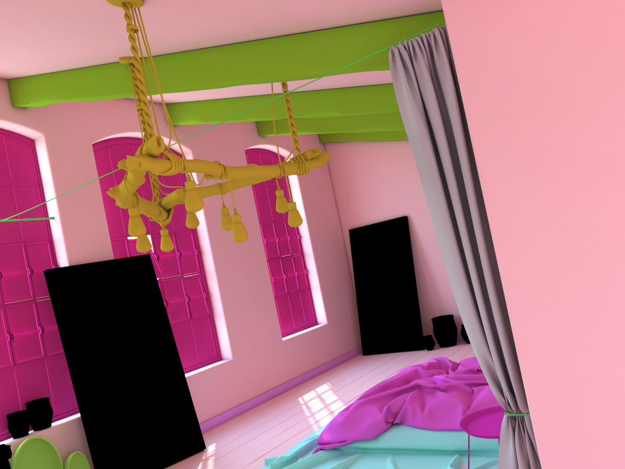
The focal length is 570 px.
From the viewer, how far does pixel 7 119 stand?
5.61 metres

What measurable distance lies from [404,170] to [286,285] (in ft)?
9.14

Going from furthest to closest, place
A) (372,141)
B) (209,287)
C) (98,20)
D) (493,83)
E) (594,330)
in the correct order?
(372,141), (209,287), (98,20), (493,83), (594,330)

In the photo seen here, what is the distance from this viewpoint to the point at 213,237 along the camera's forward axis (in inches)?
299

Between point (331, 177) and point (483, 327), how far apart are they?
7474 mm

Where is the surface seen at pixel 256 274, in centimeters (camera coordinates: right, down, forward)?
(-81, 57, 814)

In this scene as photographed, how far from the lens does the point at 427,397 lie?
16.0ft

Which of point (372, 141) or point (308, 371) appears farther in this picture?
point (372, 141)

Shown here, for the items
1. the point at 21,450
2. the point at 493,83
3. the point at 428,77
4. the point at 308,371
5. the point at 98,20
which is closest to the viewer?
the point at 493,83

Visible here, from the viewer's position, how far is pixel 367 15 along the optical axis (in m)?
3.30

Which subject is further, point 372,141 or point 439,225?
point 372,141

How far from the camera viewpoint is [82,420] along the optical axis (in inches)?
211

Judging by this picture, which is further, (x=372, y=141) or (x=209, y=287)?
(x=372, y=141)

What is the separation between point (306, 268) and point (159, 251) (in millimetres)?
3054

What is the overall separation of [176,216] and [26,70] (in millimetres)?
2690

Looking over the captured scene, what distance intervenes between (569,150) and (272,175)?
1935 mm

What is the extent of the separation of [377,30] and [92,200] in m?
4.04

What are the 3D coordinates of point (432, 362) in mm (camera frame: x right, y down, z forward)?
(1241, 1323, 5833)

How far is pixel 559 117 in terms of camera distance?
8.38ft

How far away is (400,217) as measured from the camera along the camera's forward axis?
9.54 m

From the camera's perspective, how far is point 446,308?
9265 mm

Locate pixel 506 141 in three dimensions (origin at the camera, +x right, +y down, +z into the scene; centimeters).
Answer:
(92, -44, 269)

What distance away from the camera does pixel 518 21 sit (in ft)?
8.61
